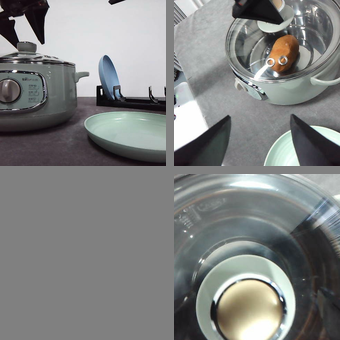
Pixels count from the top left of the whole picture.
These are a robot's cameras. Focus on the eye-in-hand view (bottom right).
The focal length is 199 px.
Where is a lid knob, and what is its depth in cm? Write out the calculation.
Pixel: (247, 311)
Edge pixels: (224, 337), (273, 289)
Apparent size = sqrt((273 - 224)^2 + (337 - 289)^2) = 69 px
Physical size: about 3.9 cm
Depth = focal length * physical size / apparent size = 199 * 3.9 / 69 = 11.2 cm
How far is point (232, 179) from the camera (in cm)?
17.9
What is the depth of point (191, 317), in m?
0.117
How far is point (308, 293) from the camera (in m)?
0.268
